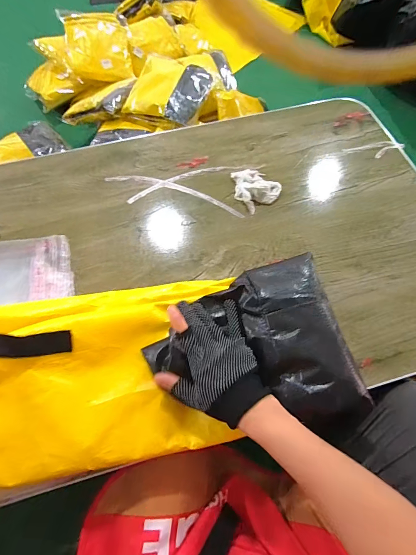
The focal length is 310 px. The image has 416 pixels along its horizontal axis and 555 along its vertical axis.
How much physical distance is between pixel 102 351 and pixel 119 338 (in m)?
0.03

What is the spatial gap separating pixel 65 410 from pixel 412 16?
196.1cm

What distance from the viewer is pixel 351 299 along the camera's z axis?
1.618 feet

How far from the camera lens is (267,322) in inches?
16.07

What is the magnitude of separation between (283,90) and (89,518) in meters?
1.74

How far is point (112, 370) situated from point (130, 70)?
1.38 meters

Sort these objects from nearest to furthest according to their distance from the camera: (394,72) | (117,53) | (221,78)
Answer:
1. (221,78)
2. (117,53)
3. (394,72)

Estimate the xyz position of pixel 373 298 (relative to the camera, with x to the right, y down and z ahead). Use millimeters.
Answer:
(268, 33, 495)

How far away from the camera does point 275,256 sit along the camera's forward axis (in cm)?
52.7

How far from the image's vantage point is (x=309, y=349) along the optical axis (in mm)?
386

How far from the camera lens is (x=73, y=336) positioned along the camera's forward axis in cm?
40.5

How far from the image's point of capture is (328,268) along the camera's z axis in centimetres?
52.0

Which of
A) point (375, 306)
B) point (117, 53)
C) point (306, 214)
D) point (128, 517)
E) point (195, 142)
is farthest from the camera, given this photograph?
point (117, 53)

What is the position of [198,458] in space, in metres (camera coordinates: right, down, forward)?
(-0.014, 0.265, 0.448)

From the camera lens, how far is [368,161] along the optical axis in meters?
0.63

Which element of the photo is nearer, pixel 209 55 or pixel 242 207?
pixel 242 207

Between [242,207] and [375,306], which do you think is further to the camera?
[242,207]

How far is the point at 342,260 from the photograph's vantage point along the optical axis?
0.53 m

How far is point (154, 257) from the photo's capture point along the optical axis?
0.53m

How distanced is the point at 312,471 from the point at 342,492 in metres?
0.03

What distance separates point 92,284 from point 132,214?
15.4 centimetres

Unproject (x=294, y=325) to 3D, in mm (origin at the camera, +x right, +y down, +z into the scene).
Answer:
(112, 62, 398)

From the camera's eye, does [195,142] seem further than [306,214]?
Yes
